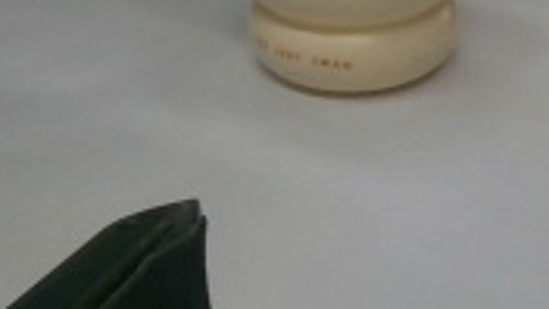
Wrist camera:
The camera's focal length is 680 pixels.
Camera-to-point at (x=425, y=160) range in centimetres?
Answer: Estimated at 27.0cm.
Is the point at (x=67, y=182) nearer the camera than the point at (x=516, y=201) is?
Answer: Nope.
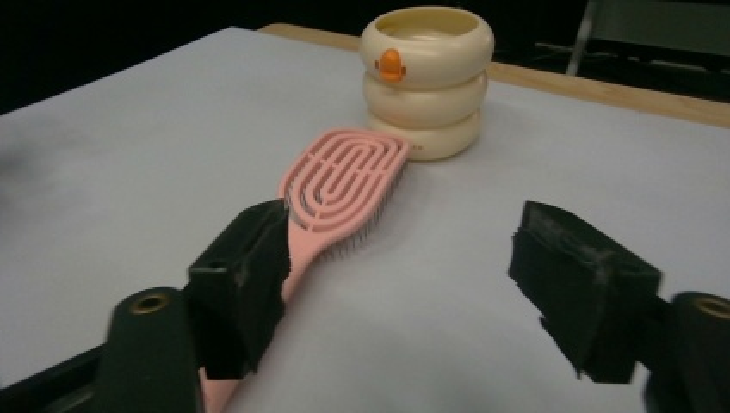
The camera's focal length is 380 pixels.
Camera-to-point at (x=389, y=59) range in centimetres?
Answer: Estimated at 25.9cm.
Is the point at (x=575, y=155) nearer the camera than the point at (x=346, y=92) is?
Answer: Yep.
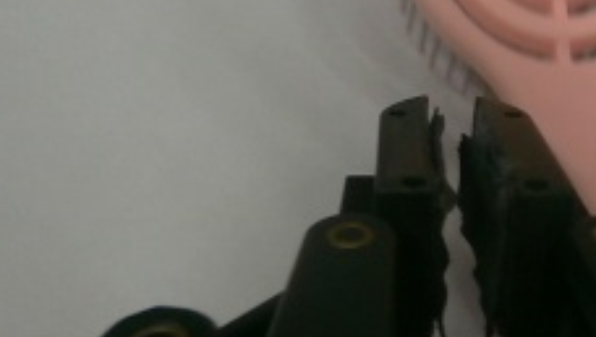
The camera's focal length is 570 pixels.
Camera-to-point at (x=314, y=134) range in centimetres?
Answer: Estimated at 13.7cm.
Is the point at (x=267, y=97) nearer the camera than the point at (x=547, y=100) is?
Answer: Nope.
